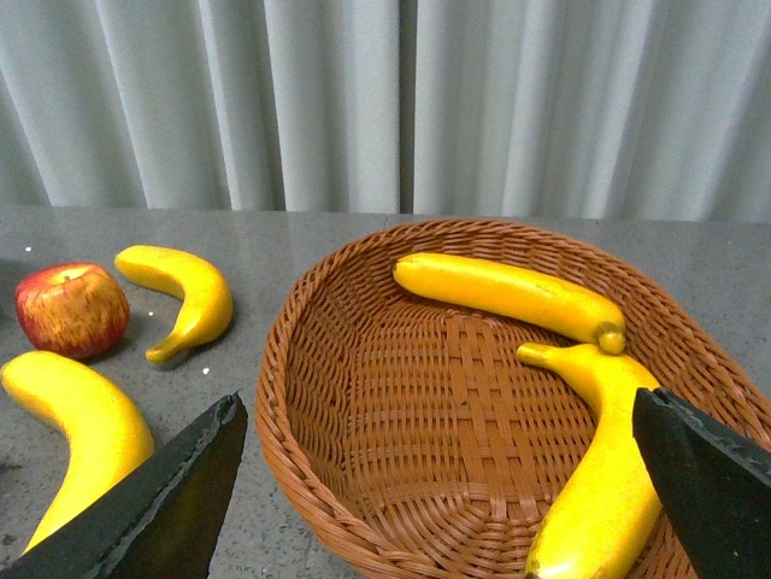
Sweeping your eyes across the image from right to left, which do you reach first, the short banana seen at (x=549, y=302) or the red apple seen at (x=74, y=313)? The short banana.
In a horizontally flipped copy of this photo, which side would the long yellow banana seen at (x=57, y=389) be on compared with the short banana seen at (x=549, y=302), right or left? Right.
